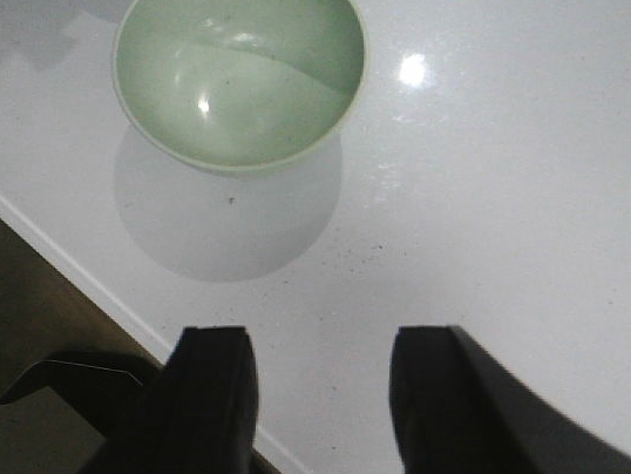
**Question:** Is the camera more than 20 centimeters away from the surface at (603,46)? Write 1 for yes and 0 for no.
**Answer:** 1

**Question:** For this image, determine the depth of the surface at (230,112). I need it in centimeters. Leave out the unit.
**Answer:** 36

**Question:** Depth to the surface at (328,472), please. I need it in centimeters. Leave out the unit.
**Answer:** 30

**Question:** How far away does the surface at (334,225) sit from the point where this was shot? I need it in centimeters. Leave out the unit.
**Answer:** 34

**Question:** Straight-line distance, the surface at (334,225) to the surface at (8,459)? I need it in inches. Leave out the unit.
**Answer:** 22

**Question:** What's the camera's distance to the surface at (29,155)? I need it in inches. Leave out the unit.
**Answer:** 14

